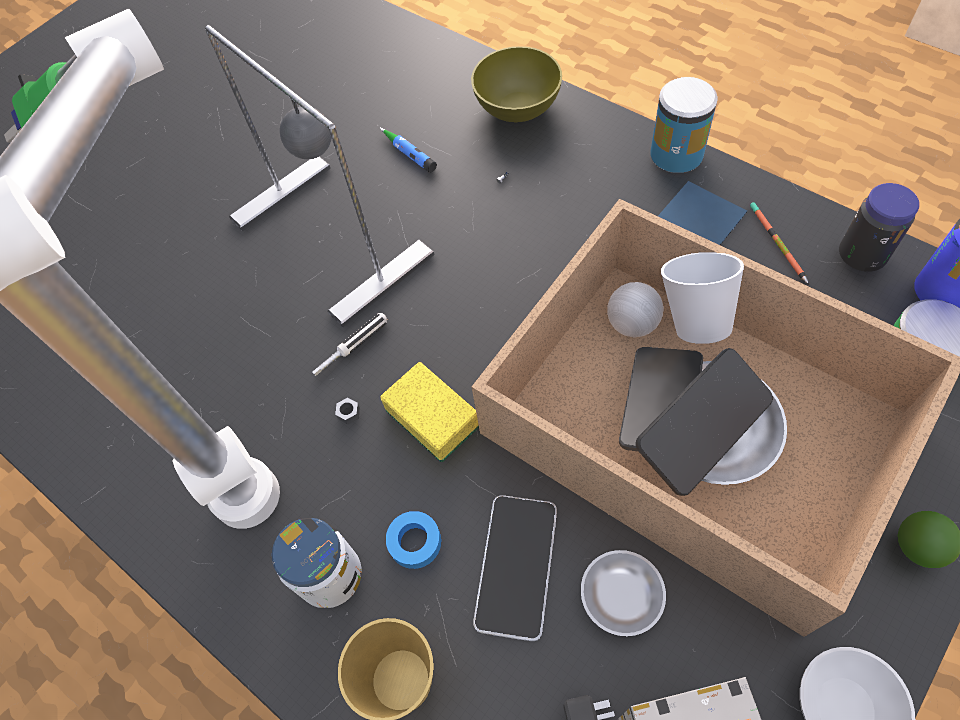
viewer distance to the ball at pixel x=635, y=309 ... 89.2 cm
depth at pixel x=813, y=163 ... 211.8 cm
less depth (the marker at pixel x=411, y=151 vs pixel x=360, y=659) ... pixel x=360, y=659
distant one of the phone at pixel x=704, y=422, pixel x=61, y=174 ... the phone at pixel x=704, y=422
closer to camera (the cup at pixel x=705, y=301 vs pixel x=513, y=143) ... the cup at pixel x=705, y=301
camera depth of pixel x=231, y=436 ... 77.8 cm
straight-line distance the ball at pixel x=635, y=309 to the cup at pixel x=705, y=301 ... 10.4 cm
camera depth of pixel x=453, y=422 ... 86.6 cm
